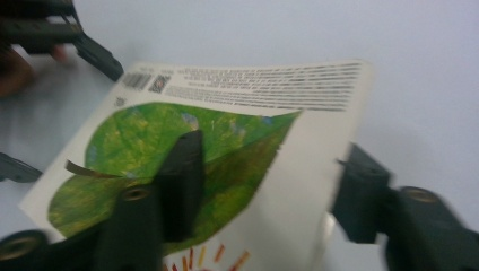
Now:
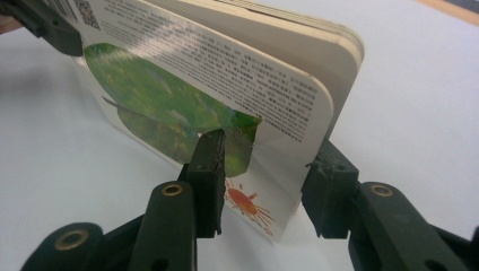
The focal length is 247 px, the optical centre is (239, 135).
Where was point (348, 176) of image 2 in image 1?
on the gripper
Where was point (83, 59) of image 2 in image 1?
moved
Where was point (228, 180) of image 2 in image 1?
[205, 244]
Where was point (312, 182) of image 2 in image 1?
on the gripper
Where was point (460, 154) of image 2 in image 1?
out of view
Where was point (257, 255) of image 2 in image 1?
out of view
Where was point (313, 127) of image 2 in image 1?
moved
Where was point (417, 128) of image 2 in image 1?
out of view
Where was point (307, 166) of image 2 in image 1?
on the gripper
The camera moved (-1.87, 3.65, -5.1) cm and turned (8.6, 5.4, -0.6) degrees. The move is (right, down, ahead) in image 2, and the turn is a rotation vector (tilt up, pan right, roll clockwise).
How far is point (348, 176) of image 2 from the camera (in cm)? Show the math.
In image 1: it moves with the camera, so can't triangulate
Estimated depth ≈ 7.1 cm
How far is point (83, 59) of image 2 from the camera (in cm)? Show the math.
In image 1: it moved, so can't triangulate
Estimated depth ≈ 17.8 cm
